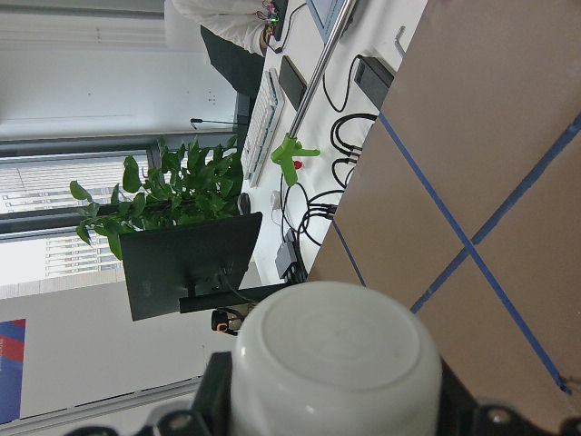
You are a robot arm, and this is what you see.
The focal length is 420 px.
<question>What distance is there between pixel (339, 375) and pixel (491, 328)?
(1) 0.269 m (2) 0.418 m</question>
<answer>2</answer>
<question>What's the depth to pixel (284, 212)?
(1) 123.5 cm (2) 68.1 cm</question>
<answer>1</answer>
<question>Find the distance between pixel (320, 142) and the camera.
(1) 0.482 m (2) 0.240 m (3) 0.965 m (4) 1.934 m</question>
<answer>3</answer>
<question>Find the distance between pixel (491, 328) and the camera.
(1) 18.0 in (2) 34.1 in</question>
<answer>1</answer>
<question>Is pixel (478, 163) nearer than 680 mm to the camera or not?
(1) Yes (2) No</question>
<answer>1</answer>
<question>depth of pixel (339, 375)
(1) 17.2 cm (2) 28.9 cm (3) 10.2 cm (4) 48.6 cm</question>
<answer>3</answer>
